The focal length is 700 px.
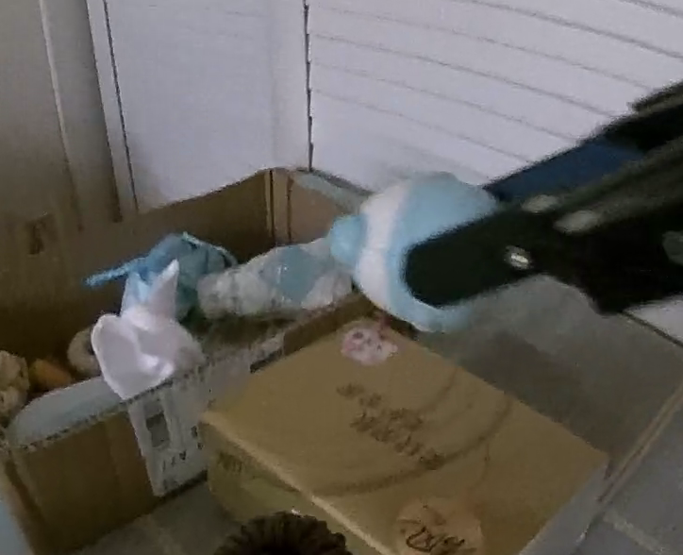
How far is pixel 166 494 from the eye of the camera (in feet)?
0.962

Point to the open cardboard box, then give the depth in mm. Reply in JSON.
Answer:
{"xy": [59, 453], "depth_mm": 242}

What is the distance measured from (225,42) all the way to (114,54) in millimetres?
275

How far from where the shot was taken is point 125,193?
40.53 inches

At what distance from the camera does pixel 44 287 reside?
35.5cm

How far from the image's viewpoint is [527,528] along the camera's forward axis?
0.216 meters

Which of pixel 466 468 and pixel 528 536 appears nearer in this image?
pixel 528 536

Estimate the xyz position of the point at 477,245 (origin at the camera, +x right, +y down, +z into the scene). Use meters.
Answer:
(0.032, -0.008, 0.162)

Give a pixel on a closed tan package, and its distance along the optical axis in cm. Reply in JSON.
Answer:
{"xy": [399, 443], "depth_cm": 24.8}

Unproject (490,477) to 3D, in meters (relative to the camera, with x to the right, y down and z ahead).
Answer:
(0.053, 0.068, 0.235)

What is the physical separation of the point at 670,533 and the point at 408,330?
0.553 ft

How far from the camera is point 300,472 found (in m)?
0.237

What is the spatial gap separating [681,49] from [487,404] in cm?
24.2

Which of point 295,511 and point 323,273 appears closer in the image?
point 295,511

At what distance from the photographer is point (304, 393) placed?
271 mm

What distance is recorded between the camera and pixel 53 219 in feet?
3.340

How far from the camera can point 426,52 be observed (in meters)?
0.491

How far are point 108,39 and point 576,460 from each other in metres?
0.860

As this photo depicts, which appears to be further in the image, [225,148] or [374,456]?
[225,148]
